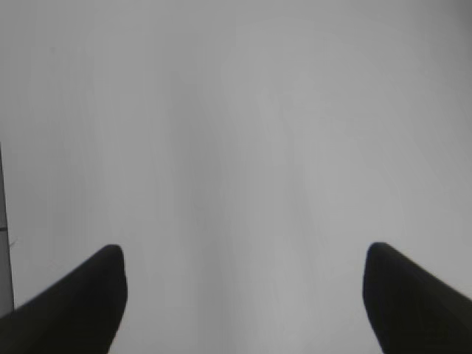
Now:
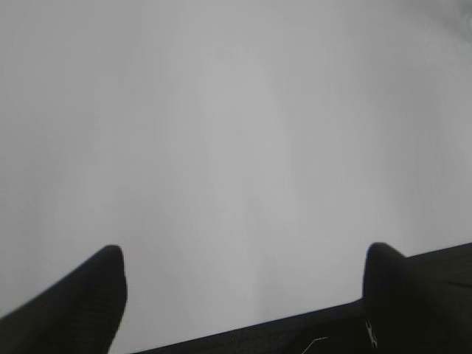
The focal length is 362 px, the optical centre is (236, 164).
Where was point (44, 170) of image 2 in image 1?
[122, 230]
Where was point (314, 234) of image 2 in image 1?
[353, 297]
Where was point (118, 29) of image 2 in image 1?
[170, 87]
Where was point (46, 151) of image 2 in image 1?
[121, 213]
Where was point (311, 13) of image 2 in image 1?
[361, 62]
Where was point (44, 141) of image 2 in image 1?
[119, 203]
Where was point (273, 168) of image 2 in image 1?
[317, 233]
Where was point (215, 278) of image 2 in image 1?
[268, 330]
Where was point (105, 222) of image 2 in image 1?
[176, 278]
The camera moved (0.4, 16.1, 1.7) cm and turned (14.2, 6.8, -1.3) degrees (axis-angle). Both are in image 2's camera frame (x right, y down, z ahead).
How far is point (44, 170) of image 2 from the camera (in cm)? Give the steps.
In image 1: (122, 230)
Lens distortion: small
Without the rotation = (122, 230) rotated by (-14.2, -6.8, 1.3) degrees = (58, 332)
Shift in y = 332 - 170 = 162 px
Pixels from centre = 332 - 164 = 168 px
Depth = (focal length · move down - pixels from centre · move ahead) / shift = (362 · 16.1 - 168 · 1.7) / 162 = (5828.2 - 285.6) / 162 = 5542.6 / 162 = 34.2 cm
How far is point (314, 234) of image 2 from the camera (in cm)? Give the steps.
In image 1: (353, 297)
Lens distortion: small
Without the rotation = (353, 297) rotated by (-14.2, -6.8, 1.3) degrees = (315, 407)
Shift in y = 407 - 234 = 173 px
Pixels from centre = 407 - 164 = 243 px
Depth = (focal length · move down - pixels from centre · move ahead) / shift = (362 · 16.1 - 243 · 1.7) / 173 = (5828.2 - 413.1) / 173 = 5415.1 / 173 = 31.3 cm
